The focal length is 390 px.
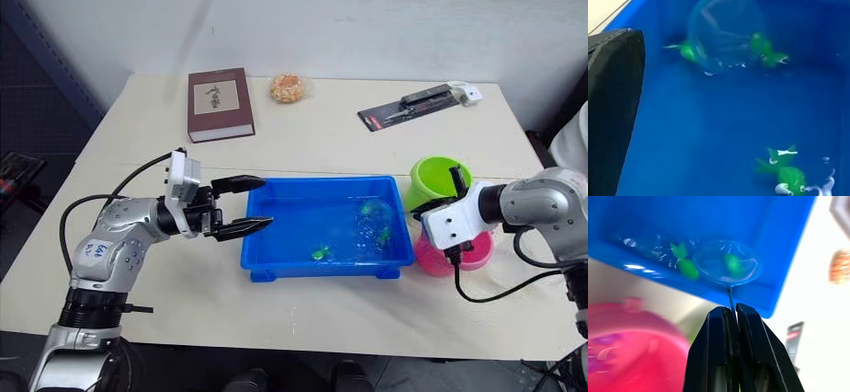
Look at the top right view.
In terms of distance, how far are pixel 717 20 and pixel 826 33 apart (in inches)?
3.83

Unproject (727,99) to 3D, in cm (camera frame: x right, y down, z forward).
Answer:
(0.8, 0.1, 31.7)

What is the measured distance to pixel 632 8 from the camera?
0.946 ft

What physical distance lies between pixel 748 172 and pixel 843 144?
0.227 ft

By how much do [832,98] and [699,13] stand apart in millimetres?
139

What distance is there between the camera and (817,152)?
275 mm

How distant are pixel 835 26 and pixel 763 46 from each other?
66mm

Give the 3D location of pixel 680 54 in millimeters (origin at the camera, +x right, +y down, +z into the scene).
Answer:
(-35, -40, 355)

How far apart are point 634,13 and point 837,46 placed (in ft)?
0.56

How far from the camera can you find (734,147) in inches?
10.95

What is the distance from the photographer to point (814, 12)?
0.32 meters

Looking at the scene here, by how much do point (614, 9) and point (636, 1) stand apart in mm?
154

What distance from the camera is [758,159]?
27.0 cm

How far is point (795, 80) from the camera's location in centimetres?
33.8

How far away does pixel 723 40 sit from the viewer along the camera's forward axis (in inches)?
14.00

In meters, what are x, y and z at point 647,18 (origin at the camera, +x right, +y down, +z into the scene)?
(-0.056, -0.063, 0.310)

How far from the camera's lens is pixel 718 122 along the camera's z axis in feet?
0.97

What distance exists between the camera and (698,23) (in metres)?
0.35
